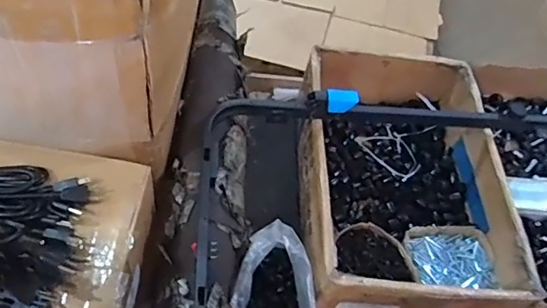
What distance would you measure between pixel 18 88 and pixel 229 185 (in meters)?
0.352

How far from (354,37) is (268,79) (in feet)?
3.536

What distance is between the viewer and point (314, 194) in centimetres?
86.1

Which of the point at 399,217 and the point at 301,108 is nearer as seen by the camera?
the point at 301,108

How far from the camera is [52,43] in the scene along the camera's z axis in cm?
56.9

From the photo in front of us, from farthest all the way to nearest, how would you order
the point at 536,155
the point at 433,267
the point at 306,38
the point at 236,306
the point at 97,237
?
the point at 306,38, the point at 536,155, the point at 433,267, the point at 236,306, the point at 97,237

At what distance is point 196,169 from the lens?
79.8 cm

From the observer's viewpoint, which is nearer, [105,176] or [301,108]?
[105,176]

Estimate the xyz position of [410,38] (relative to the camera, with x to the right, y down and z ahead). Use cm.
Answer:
(59.3, -50.8, 223.0)

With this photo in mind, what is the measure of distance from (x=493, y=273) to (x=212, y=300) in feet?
1.681

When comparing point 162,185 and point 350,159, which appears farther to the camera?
point 350,159

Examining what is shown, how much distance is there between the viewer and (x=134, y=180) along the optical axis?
2.322 ft

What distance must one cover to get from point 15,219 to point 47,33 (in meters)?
0.244

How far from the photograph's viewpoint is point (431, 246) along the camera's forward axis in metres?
0.933

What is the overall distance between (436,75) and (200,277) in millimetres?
708

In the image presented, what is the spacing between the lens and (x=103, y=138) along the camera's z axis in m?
0.708

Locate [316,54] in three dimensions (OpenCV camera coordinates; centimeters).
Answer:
(8.6, -20.5, 102.4)

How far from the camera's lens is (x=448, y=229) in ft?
3.136

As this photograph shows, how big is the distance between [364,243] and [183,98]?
0.427m

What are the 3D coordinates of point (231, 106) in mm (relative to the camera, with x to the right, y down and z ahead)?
(-75, -85, 870)

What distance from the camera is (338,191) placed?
1.034m

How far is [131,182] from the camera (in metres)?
0.706

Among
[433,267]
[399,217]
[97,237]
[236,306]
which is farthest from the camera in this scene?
[399,217]
